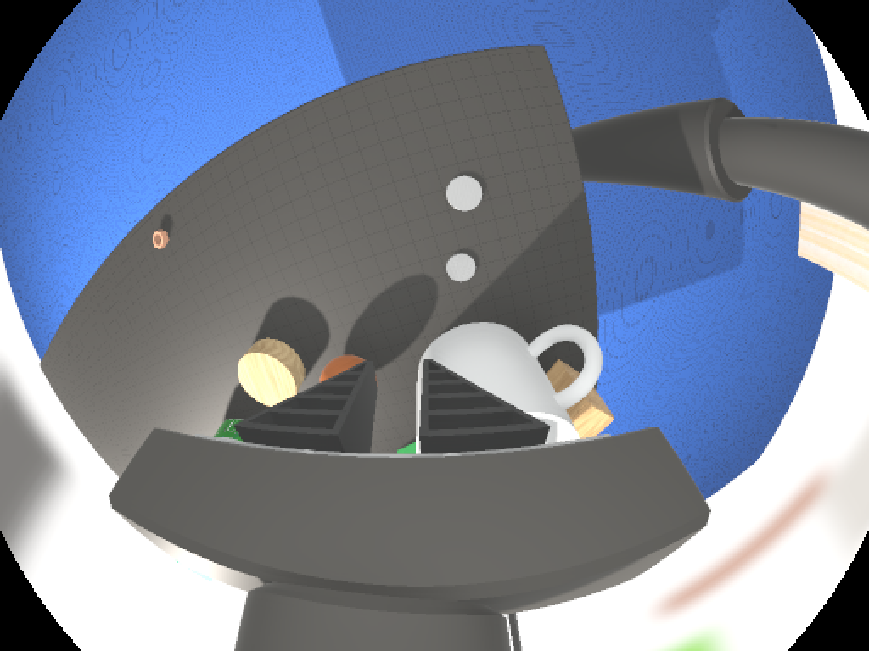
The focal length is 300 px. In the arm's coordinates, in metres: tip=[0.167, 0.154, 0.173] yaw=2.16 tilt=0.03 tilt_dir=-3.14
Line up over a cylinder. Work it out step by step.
Cylinder: pixel (270, 372)
Spot straight below the gripper: (408, 298)
Error right in the picture ≈ -0.102 m
Error up in the picture ≈ -0.043 m
Picture right, in the arm's axes = (cos(yaw), sin(yaw)) = (cos(2.16), sin(2.16)) = (-0.556, 0.831)
Picture up, in the arm's axes = (-sin(yaw), cos(yaw)) = (-0.831, -0.556)
Move = error right · picture right + error up · picture up = -0.102 · (-0.556, 0.831) + (-0.043) · (-0.831, -0.556) = (0.092, -0.061) m
Goal = tip + move = (0.167, 0.154) + (0.092, -0.061) = (0.259, 0.093) m
Distance to move = √(0.092² + (-0.061)²) = 0.110 m
Already lined up (within 0.02 m)? 0.110 ≥ 0.02, so no
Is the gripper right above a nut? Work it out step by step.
Nut: pixel (160, 241)
Spot straight below the gripper: (408, 298)
Error right in the picture ≈ -0.198 m
Error up in the picture ≈ 0.062 m
Picture right, in the arm's axes = (cos(yaw), sin(yaw)) = (cos(2.16), sin(2.16)) = (-0.556, 0.831)
Picture up, in the arm's axes = (-sin(yaw), cos(yaw)) = (-0.831, -0.556)
Move = error right · picture right + error up · picture up = -0.198 · (-0.556, 0.831) + 0.062 · (-0.831, -0.556) = (0.059, -0.199) m
Goal = tip + move = (0.167, 0.154) + (0.059, -0.199) = (0.226, -0.045) m
Distance to move = √(0.059² + (-0.199)²) = 0.208 m
Lined up (within 0.02 m)? 0.208 ≥ 0.02, so no
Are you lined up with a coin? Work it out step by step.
Coin: pixel (460, 267)
Spot straight below the gripper: (408, 298)
Error right in the picture ≈ 0.034 m
Error up in the picture ≈ 0.020 m
Picture right, in the arm's axes = (cos(yaw), sin(yaw)) = (cos(2.16), sin(2.16)) = (-0.556, 0.831)
Picture up, in the arm's axes = (-sin(yaw), cos(yaw)) = (-0.831, -0.556)
Move = error right · picture right + error up · picture up = 0.034 · (-0.556, 0.831) + 0.020 · (-0.831, -0.556) = (-0.036, 0.017) m
Goal = tip + move = (0.167, 0.154) + (-0.036, 0.017) = (0.131, 0.171) m
Distance to move = √((-0.036)² + 0.017²) = 0.040 m
Lined up (within 0.02 m)? 0.040 ≥ 0.02, so no
